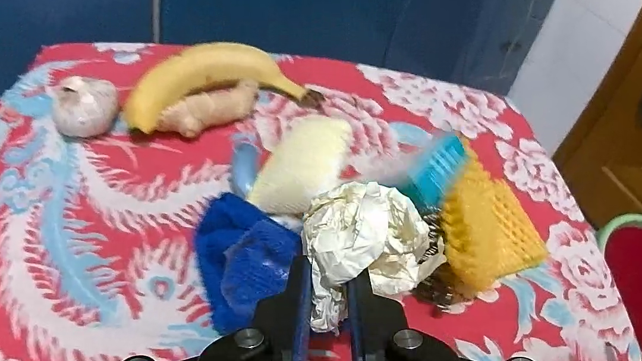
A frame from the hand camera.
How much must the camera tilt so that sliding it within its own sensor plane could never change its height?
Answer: 45°
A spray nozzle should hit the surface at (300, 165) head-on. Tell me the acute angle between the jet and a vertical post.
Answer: 21°
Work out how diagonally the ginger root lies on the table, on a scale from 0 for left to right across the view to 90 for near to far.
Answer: 45°
